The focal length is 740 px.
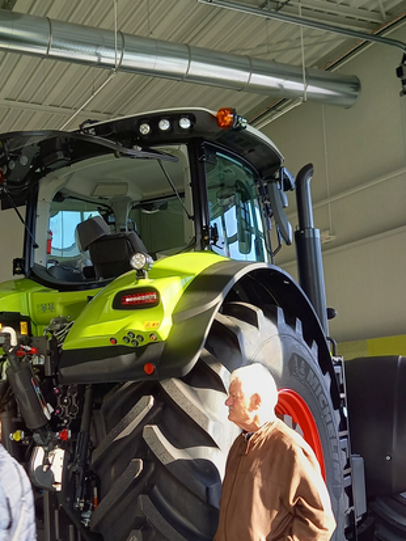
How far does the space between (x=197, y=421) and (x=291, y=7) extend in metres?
8.31

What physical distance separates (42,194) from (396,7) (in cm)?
761

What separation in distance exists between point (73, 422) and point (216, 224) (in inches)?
50.5

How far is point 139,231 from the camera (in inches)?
155

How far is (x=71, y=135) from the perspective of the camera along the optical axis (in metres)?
3.50

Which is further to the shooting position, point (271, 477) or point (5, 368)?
point (5, 368)

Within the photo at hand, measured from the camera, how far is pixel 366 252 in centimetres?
1103

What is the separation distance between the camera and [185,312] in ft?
9.02

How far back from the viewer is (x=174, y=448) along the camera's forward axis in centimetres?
260

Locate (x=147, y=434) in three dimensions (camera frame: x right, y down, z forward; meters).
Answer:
(-0.20, 0.58, 2.60)

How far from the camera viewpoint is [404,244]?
10364mm

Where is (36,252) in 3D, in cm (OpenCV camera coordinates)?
(-92, -10, 404)

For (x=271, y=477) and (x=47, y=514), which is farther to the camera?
(x=47, y=514)

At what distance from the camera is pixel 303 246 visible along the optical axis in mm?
4784

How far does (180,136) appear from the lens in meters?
3.60

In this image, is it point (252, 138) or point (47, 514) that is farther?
point (252, 138)

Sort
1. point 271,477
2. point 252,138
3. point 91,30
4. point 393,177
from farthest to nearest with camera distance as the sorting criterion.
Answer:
point 393,177 > point 91,30 > point 252,138 > point 271,477

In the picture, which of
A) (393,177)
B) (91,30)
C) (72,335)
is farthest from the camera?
(393,177)

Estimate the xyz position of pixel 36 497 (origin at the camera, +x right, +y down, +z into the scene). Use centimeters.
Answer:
(-70, 95, 304)

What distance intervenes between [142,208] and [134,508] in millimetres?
1764

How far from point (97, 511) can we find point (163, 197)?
1744 millimetres

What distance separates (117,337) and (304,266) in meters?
2.37

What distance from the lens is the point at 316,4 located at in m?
9.77
